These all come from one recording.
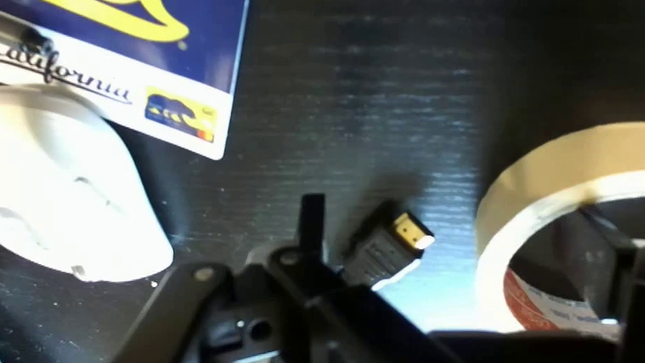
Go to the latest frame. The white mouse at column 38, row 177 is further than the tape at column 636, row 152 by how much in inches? 1.3 inches
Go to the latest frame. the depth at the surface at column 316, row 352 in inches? 3.9 inches
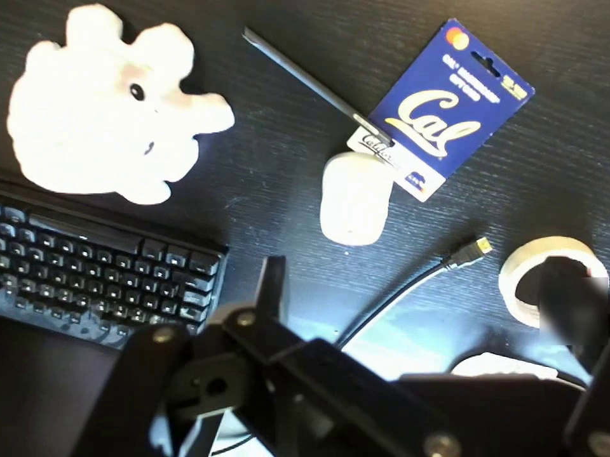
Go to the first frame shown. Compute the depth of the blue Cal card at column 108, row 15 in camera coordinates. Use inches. 6.5 inches
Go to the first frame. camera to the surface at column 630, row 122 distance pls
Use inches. 6.1 inches
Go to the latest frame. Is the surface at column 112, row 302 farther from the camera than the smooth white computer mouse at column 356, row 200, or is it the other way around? the surface at column 112, row 302
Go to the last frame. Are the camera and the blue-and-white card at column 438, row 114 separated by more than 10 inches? yes
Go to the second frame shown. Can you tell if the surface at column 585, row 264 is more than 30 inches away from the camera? no
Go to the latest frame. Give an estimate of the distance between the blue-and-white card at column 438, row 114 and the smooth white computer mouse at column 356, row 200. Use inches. 4.0 inches
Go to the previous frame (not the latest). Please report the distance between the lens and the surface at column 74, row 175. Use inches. 7.2 inches
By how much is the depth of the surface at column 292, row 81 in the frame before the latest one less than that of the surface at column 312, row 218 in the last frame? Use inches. 11.3 inches
